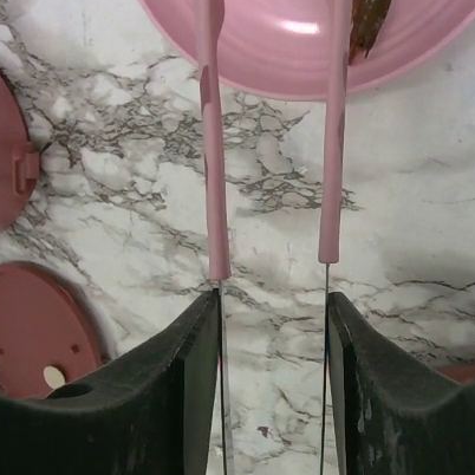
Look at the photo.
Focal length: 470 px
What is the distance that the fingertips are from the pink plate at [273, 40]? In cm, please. Roughly 14.8 cm
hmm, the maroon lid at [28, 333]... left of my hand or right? Left
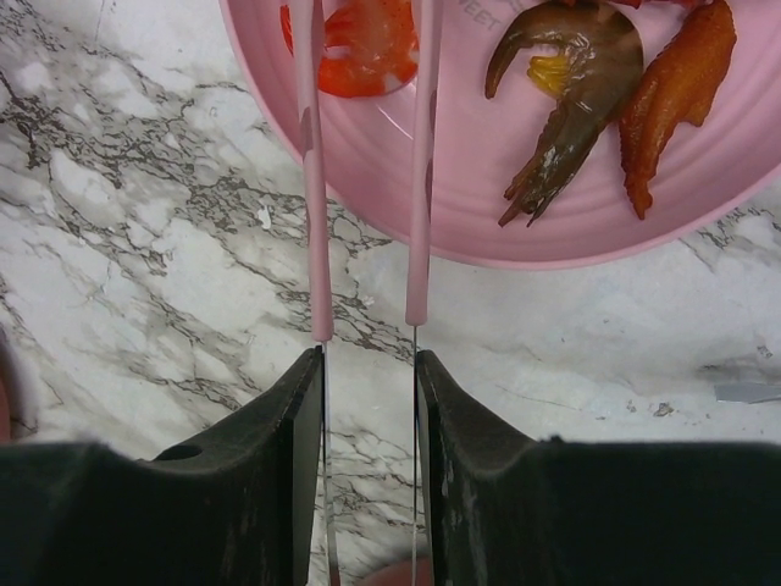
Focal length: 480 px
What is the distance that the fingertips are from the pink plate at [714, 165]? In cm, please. Roughly 12.6 cm
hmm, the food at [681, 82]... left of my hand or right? Right
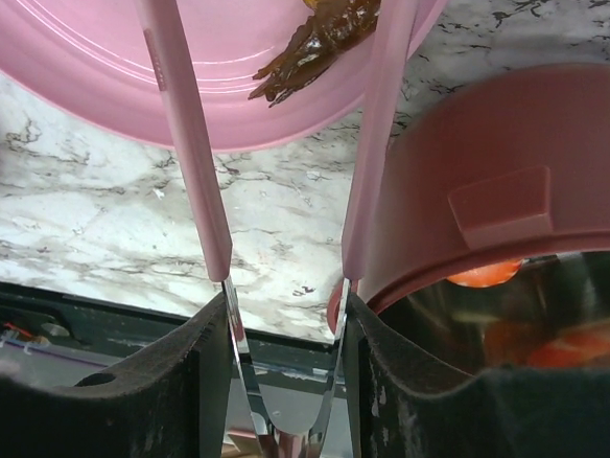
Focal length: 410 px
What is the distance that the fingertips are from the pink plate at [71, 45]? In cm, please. Roughly 15.0 cm
